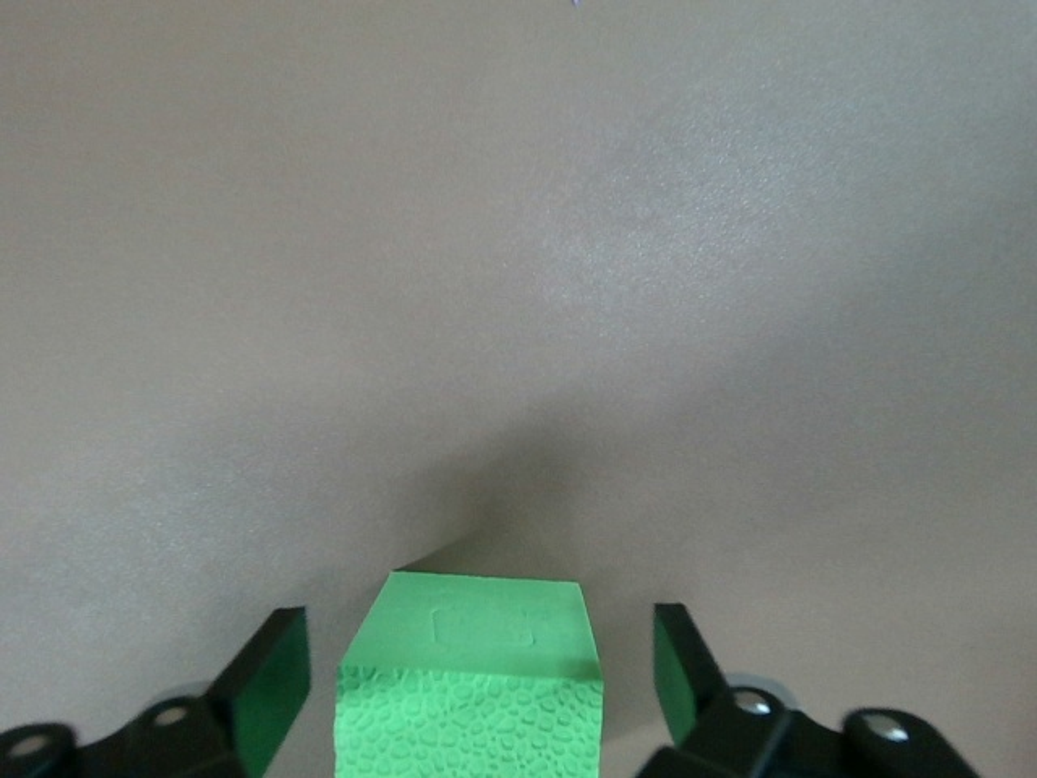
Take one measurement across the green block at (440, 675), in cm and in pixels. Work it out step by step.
True span ≈ 5.8 cm
Edges: (339, 675), (600, 675)
Span in pixels = 600 - 339 = 261 px
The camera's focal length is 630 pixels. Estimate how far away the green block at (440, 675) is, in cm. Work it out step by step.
Distance from the camera = focal length · true span / span in pixels = 630 · 5.8 / 261 = 14.0 cm
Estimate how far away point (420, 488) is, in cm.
19.7
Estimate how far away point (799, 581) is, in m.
0.199
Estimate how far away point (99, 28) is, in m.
0.189
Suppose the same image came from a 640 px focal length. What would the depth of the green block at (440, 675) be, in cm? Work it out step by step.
Distance from the camera = focal length · true span / span in pixels = 640 · 5.8 / 261 = 14.2 cm
